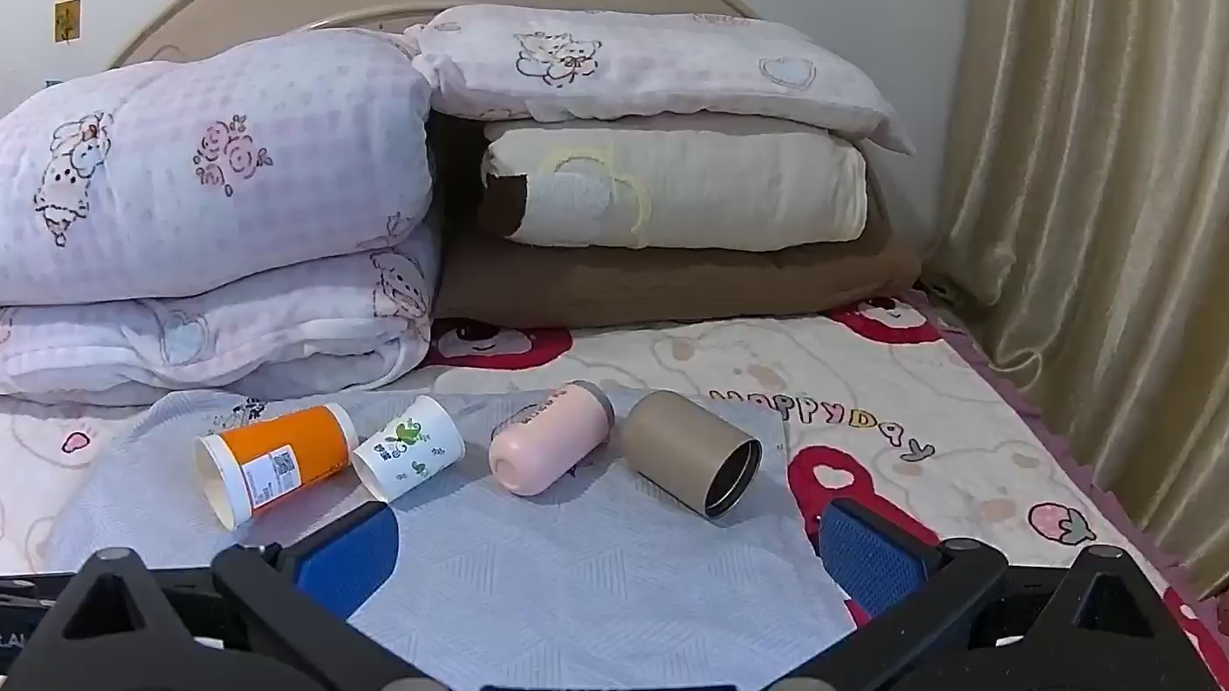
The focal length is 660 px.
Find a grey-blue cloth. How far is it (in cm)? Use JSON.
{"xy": [592, 583], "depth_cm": 46.8}
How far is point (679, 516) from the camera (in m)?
0.532
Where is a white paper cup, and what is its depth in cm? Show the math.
Location: (421, 444)
Opposite edges: (389, 423), (424, 480)
Apparent size = √((424 - 389)² + (480 - 423)²) = 67 px
Physical size ≈ 5.5 cm
Distance from the camera = focal length · physical size / apparent size = 660 · 5.5 / 67 = 54.2 cm
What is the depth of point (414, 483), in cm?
52.1
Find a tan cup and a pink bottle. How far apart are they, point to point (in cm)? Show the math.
Tan cup: at (695, 455), depth ≈ 51.1 cm
Pink bottle: at (543, 444), depth ≈ 52.9 cm
Gap across the image ≈ 12.1 cm
Depth gap = 52.9 - 51.1 = 1.8 cm
Distance = √(gap across the image² + depth gap²) = √(12.1² + 1.8²) = 12.2 cm
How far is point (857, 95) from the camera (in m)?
0.746
